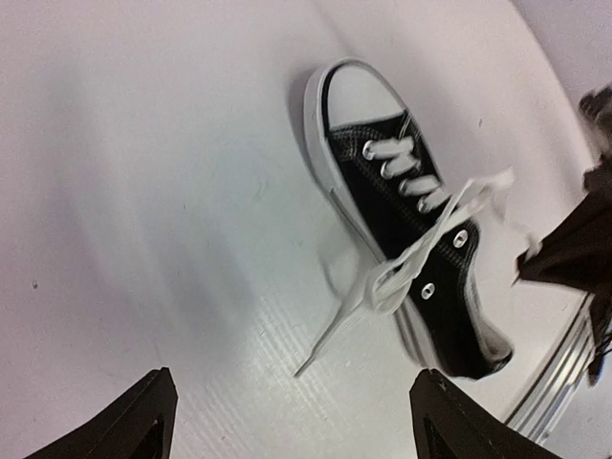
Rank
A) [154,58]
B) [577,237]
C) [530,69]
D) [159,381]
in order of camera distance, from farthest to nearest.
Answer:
[530,69]
[154,58]
[577,237]
[159,381]

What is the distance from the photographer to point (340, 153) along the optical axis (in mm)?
198

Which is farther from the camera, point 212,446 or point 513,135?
point 513,135

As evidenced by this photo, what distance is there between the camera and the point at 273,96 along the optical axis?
0.733ft

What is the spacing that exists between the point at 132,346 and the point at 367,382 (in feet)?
0.53

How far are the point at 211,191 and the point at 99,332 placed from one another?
112 mm

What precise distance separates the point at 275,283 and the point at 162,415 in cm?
12.6

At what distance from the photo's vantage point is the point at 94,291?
165 mm

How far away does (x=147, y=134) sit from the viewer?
0.19 meters

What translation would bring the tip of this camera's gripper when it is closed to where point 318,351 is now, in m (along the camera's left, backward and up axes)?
(-0.014, -0.112, -0.033)

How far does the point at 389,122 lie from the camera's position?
0.676ft

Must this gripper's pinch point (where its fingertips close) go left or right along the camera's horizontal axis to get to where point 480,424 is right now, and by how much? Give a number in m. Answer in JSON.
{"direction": "right", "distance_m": 0.042}

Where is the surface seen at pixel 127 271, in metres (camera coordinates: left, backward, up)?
(0.101, -0.174, -0.028)

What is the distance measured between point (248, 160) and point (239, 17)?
12.7 centimetres

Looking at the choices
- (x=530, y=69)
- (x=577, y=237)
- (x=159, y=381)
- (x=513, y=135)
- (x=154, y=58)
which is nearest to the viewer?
(x=159, y=381)

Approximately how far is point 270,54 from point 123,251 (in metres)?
0.18

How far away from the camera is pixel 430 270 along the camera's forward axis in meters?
0.20

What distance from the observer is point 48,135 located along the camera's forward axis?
16.6 cm

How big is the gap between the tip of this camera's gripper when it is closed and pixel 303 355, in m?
0.11

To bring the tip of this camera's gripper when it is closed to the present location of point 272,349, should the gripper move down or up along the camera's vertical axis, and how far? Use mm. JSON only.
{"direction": "down", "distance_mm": 28}

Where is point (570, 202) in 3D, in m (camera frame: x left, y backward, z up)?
(-0.401, -0.362, 0.032)

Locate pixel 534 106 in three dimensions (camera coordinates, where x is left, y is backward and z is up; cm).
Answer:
(-34.0, -36.3, 16.9)

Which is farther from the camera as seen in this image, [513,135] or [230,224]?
[513,135]

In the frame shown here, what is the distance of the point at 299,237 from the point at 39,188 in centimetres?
17.5

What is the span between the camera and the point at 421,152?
222mm

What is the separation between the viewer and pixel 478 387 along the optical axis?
0.25 m
